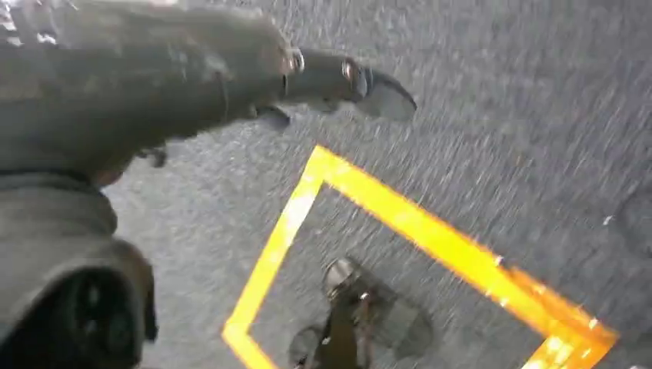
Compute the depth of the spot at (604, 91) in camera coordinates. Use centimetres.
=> 47.1
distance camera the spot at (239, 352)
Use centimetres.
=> 90.1
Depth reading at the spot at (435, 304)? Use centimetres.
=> 62.8
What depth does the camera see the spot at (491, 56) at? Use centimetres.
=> 54.0
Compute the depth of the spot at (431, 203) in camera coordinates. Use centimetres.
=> 60.1
